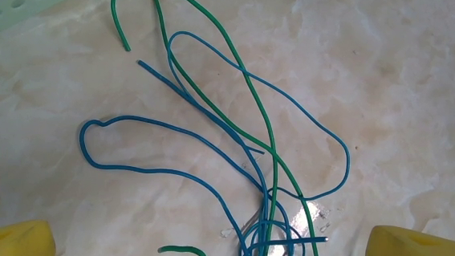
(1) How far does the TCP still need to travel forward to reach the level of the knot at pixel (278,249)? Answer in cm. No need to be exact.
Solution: 10
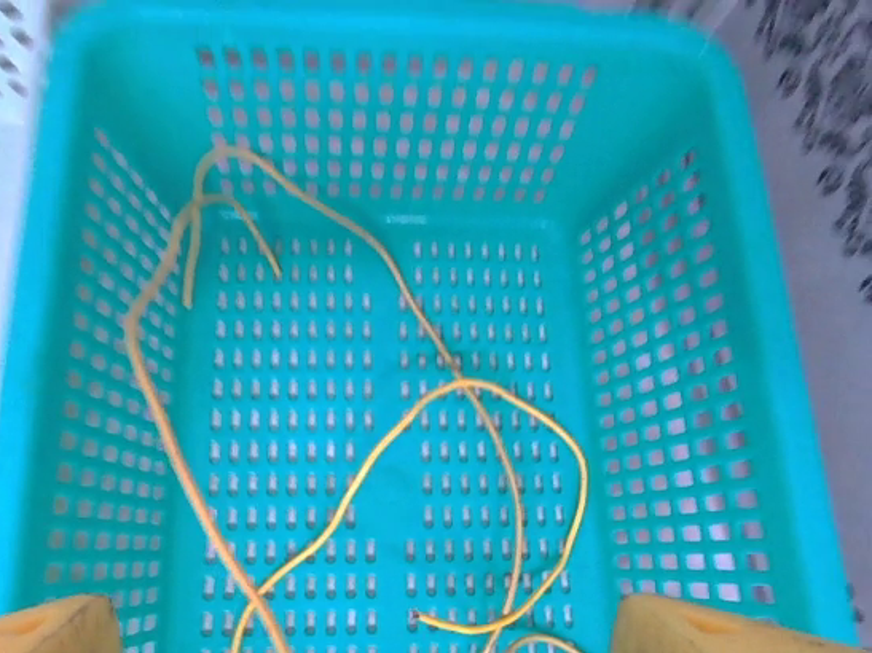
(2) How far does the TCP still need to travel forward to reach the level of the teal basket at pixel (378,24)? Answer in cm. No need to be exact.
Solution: 21
